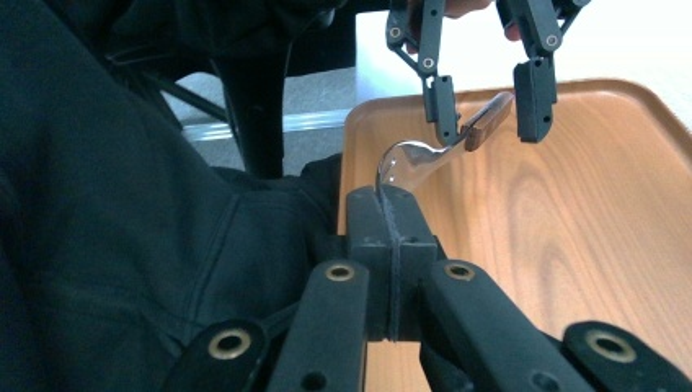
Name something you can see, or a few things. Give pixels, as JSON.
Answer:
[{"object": "dark sleeve", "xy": [123, 203]}]

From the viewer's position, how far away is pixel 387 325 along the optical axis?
0.272 feet

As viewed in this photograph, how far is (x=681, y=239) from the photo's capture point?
0.225 metres

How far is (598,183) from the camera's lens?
0.855ft

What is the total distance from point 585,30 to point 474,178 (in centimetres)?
26.1

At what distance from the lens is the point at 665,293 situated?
8.11 inches

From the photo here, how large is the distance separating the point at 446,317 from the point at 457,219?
0.676ft

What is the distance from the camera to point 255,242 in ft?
0.882

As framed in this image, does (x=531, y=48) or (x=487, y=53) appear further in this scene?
(x=487, y=53)

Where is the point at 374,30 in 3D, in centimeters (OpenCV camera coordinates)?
(3.7, -21.2, 45.3)

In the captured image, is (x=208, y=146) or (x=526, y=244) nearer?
(x=526, y=244)

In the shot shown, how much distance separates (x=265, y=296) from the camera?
249 millimetres

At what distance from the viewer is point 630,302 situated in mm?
205

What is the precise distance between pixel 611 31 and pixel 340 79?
142.9cm

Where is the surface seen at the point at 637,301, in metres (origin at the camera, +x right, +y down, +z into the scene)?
(0.171, 0.062, 0.206)

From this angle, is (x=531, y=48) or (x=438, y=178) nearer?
(x=531, y=48)

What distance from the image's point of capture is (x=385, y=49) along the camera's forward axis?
1.389 feet

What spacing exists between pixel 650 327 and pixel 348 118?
0.867 ft
